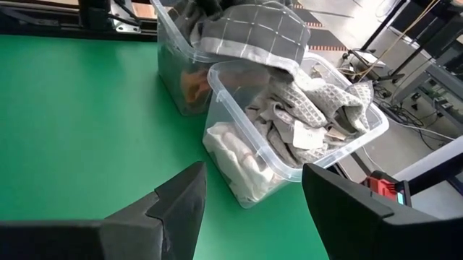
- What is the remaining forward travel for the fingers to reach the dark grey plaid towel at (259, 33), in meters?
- 0.159 m.
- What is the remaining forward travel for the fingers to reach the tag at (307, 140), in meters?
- 0.123 m.
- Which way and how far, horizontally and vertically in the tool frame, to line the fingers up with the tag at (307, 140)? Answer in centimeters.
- 6.4 cm to the right and 3.8 cm down.
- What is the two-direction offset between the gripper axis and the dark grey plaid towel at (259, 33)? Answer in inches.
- 0.6 in to the right and 2.5 in up.
